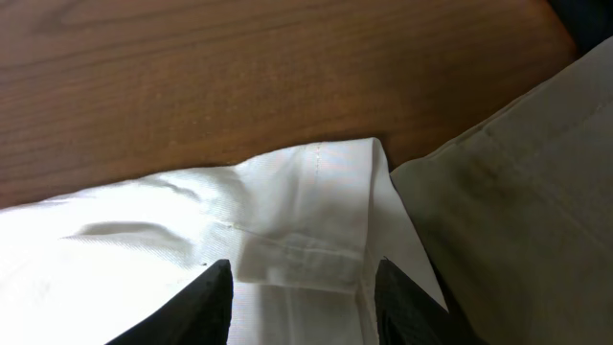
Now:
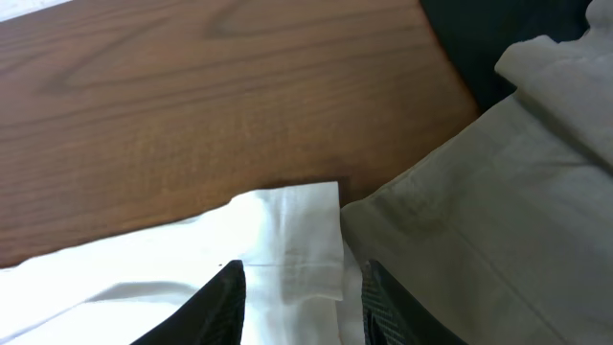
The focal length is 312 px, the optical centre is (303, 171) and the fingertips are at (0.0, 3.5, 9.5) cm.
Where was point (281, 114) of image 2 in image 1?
[315, 55]
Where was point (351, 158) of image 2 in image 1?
[405, 107]
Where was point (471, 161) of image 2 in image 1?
[571, 112]
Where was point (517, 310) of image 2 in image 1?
out of view
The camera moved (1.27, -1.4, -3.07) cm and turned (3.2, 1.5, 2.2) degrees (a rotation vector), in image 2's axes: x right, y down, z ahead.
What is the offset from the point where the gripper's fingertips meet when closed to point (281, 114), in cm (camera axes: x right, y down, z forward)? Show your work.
Same point in image 1: (315, 55)
Lens distortion: small
Without the rotation = (315, 55) rotated by (-3.2, -1.5, -2.2) degrees = (303, 74)
Disparity in y = 74 - 114 = -40 px
Pixels from centre = 74 - 171 = -97 px
Depth = (focal length * move down - pixels from centre * move ahead) / disparity = (312 * (-1.4) - (-97) * (-3.07)) / (-40) = (-436.8 - 297.79) / (-40) = -734.59 / (-40) = 18.4 cm
Right of the camera = (x - centre x) * depth / focal length = (281 - 303) * 18.4 / 312 = -1.3 cm
Down from the camera = (y - centre y) * depth / focal length = (114 - 171) * 18.4 / 312 = -3.4 cm
From the fingertips = (right, down, depth) - fingertips = (-1.3, -3.4, 18.4) - (0.0, 3.5, 9.5) = (-1.3, -6.9, 8.9) cm
Between the fingers? no
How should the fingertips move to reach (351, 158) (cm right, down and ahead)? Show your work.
Same point in image 1: (405, 107)
Lens distortion: small
Without the rotation = (405, 107) rotated by (-3.2, -1.5, -2.2) degrees = (393, 122)
Disparity in x = 393 - 351 = 42 px
Pixels from centre = 393 - 303 = 90 px
Depth = (focal length * move right - pixels from centre * move ahead) / disparity = (312 * 1.27 - 90 * (-3.07)) / 42 = (396.24 - (-276.3)) / 42 = 672.54 / 42 = 16.0 cm
Right of the camera = (x - centre x) * depth / focal length = (351 - 303) * 16.0 / 312 = 2.5 cm
Down from the camera = (y - centre y) * depth / focal length = (158 - 171) * 16.0 / 312 = -0.7 cm
From the fingertips = (right, down, depth) - fingertips = (2.5, -0.7, 16.0) - (0.0, 3.5, 9.5) = (2.5, -4.2, 6.5) cm
Between the fingers? no
